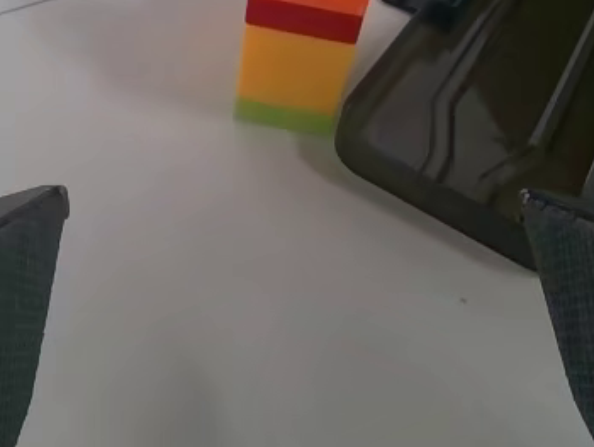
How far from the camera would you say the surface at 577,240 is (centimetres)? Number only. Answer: 9.2
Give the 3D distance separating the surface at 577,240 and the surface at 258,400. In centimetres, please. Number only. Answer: 9.6
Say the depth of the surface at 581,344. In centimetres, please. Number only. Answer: 9.2
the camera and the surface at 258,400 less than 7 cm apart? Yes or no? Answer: no
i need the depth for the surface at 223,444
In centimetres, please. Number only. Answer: 15.7
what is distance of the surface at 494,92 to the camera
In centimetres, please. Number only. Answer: 23.6
